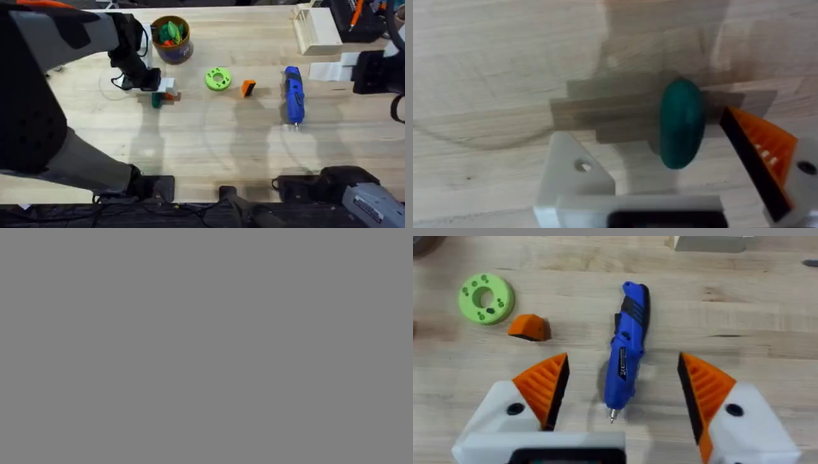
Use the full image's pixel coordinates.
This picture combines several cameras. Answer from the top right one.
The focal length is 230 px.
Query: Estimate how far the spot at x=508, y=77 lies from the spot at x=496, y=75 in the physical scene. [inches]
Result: ~0.3 in
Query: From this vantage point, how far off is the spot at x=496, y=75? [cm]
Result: ~13.9 cm
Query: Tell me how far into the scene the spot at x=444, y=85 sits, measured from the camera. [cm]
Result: ~14.0 cm
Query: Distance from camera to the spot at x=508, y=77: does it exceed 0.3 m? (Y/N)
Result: N
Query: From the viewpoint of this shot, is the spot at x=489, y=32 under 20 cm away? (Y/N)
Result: Y
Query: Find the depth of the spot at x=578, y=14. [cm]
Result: ~12.5 cm
